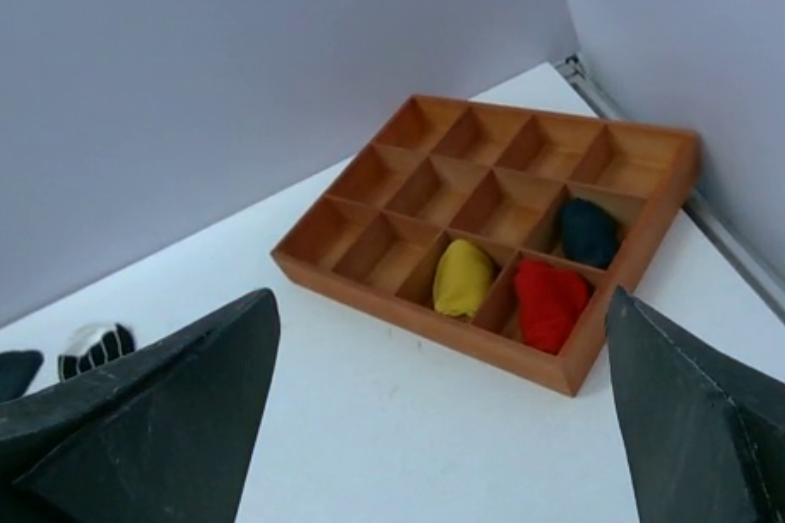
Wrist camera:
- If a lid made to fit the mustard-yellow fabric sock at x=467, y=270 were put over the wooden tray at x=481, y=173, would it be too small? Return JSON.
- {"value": "yes"}
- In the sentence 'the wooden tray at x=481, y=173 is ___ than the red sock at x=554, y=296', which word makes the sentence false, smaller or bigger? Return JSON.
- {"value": "smaller"}
